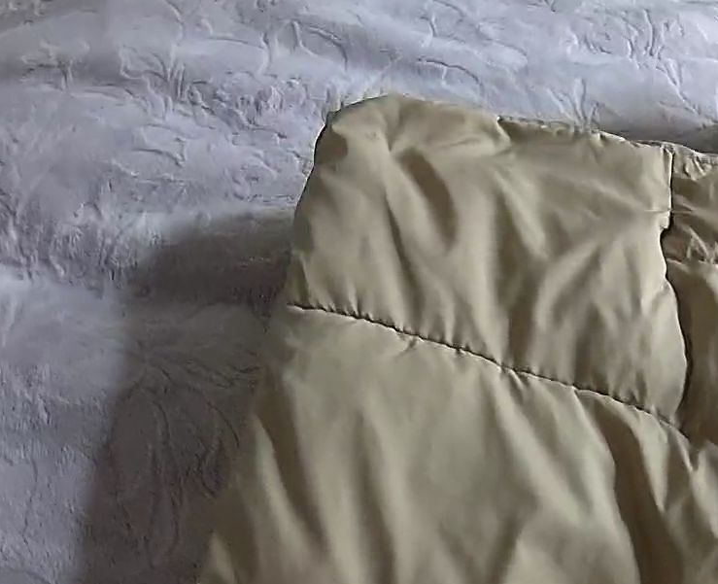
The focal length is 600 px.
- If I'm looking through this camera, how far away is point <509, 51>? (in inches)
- 10.7 inches.
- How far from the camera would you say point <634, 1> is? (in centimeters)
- Point <634, 1> sits about 28.4 centimeters away.
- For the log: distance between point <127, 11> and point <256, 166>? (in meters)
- About 0.155 meters apart.
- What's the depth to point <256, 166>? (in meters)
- The camera is 0.254 meters from point <256, 166>.
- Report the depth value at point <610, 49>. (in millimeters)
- Around 275 millimeters.
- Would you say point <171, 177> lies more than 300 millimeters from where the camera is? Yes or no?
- no
